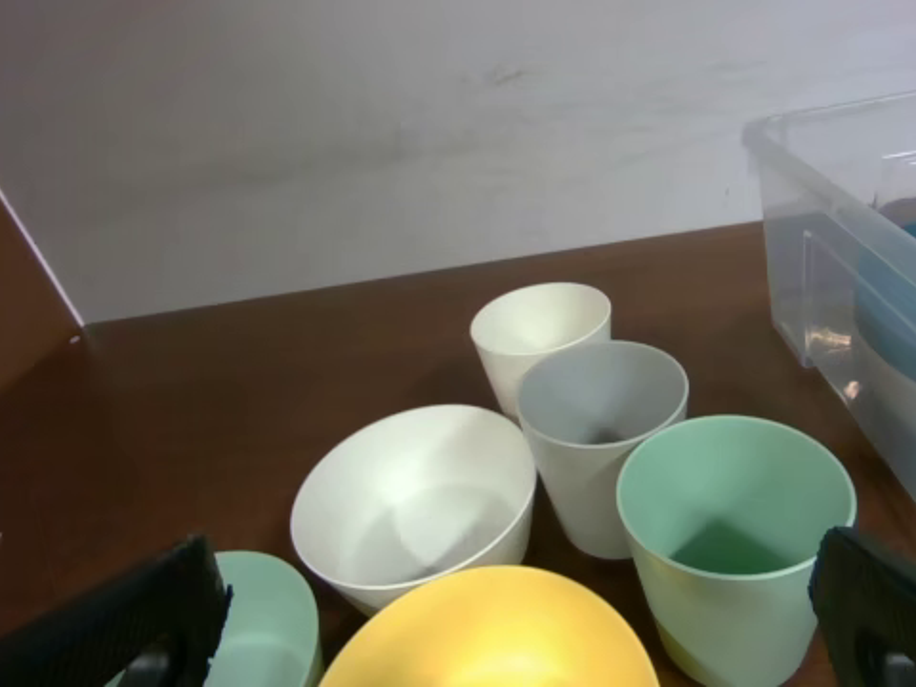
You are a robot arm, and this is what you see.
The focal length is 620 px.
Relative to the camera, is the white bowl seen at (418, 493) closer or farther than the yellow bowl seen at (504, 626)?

farther

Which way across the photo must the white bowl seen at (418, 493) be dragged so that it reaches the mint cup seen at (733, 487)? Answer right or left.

right

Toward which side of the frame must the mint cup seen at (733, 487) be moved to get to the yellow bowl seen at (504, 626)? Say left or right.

left

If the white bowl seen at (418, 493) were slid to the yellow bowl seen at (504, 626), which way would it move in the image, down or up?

down

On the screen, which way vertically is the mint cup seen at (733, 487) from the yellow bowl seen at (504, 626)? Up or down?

up

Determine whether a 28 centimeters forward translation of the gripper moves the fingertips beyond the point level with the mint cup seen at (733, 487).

Yes.

